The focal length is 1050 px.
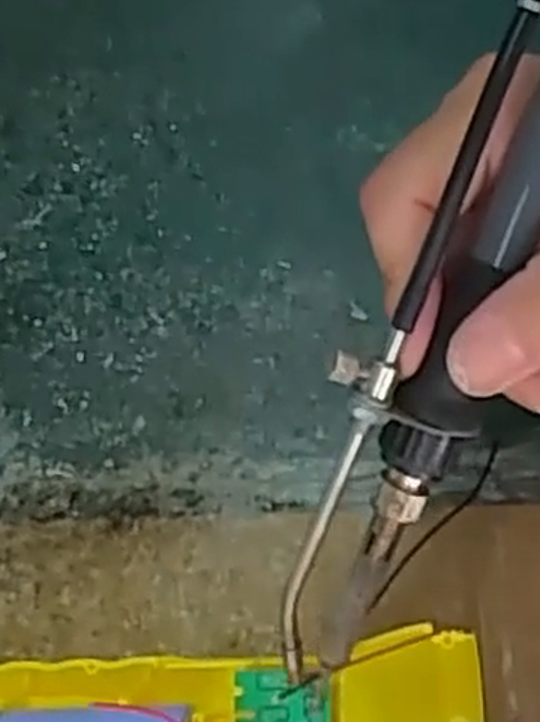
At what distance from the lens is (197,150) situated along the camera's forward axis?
1.162ft

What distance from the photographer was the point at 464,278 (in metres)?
0.238

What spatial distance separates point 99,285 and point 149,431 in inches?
2.02

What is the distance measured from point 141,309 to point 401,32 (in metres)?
0.131

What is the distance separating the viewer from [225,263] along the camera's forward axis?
1.133 ft

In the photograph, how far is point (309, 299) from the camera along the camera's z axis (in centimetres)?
34.0

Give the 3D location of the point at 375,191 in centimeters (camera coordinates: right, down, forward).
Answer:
(2.4, -3.9, 24.1)

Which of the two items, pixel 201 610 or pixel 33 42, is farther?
pixel 33 42

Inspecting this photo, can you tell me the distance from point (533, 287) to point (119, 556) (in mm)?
158

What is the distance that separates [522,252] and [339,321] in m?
0.109

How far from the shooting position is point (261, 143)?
1.155 ft

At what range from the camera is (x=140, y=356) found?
0.342 m

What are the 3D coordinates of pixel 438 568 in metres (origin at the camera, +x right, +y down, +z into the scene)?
(0.049, 0.059, 0.309)

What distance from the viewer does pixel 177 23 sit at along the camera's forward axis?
36.2 cm

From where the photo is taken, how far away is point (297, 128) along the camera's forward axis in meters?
0.351

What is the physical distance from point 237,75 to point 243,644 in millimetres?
184

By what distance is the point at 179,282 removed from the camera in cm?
34.5

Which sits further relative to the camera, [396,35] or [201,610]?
[396,35]

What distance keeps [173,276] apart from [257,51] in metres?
0.085

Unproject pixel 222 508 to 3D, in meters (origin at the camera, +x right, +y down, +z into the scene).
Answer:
(-0.014, 0.043, 0.324)
